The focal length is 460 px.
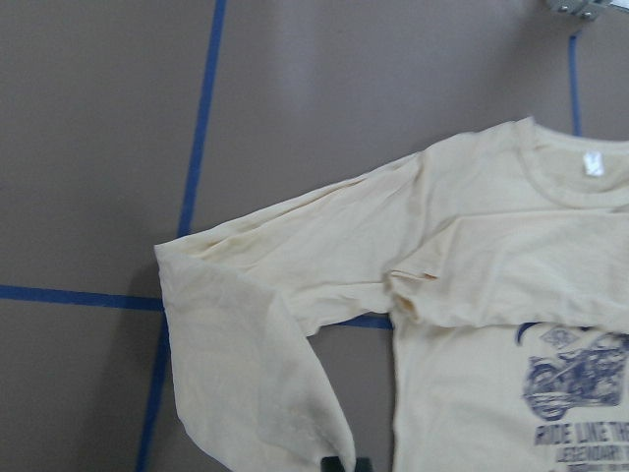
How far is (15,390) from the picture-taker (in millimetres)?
322

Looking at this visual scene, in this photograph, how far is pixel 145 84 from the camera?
1.323 ft

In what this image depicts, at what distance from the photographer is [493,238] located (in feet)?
1.460

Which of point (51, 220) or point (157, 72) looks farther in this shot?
point (157, 72)

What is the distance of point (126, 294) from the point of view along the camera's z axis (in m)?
0.356

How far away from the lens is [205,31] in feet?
1.409

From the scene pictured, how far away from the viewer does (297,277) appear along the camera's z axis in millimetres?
389

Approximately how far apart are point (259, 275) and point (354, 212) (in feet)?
0.342

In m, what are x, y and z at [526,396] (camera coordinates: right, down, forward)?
(0.191, 0.143, 0.413)

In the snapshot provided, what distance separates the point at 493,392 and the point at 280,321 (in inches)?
10.84

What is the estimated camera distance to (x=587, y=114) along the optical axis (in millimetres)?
513

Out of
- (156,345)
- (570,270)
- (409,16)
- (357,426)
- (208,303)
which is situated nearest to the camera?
(208,303)

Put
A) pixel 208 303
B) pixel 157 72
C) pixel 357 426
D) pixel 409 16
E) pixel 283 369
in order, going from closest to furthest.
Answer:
1. pixel 283 369
2. pixel 208 303
3. pixel 357 426
4. pixel 157 72
5. pixel 409 16

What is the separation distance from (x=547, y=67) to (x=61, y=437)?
58.9 centimetres

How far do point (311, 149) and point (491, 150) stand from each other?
0.190 m

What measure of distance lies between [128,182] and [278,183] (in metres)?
0.126

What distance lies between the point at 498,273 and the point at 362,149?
176 millimetres

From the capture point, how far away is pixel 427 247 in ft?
1.397

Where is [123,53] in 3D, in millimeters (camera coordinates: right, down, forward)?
(-170, -164, 405)

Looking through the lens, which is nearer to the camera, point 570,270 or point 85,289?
point 85,289

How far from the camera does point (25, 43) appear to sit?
15.25 inches

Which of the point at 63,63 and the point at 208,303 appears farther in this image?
the point at 63,63

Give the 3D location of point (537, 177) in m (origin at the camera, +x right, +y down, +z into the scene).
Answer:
(0.231, -0.064, 0.475)
